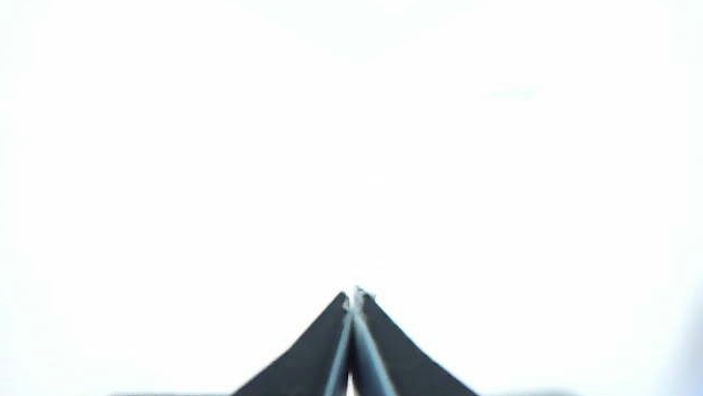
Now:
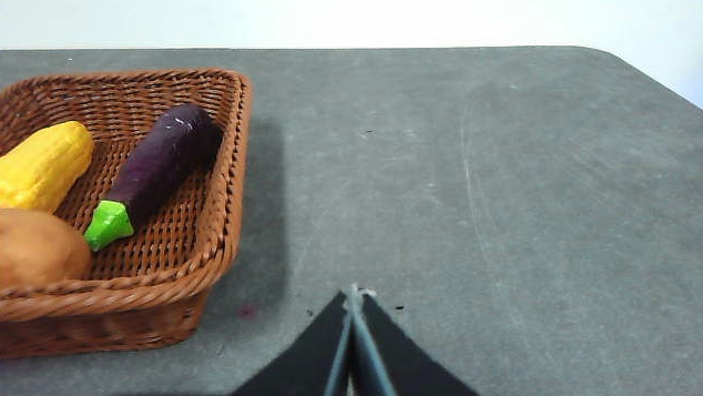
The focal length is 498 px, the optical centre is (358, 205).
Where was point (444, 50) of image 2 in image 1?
hidden
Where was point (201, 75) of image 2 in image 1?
out of view
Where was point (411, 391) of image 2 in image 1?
on the gripper
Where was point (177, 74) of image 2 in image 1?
out of view
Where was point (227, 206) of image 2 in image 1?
out of view
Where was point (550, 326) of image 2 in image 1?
out of view
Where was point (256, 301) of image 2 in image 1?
out of view
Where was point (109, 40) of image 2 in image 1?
out of view
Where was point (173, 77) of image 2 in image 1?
out of view
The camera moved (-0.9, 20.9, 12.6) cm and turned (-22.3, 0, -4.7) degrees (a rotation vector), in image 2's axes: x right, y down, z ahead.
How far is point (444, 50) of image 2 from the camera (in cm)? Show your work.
Same point in image 1: hidden, so can't triangulate
Depth ≈ 71.3 cm
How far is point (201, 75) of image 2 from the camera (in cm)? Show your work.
Same point in image 1: out of view, so can't triangulate
Depth ≈ 43.7 cm
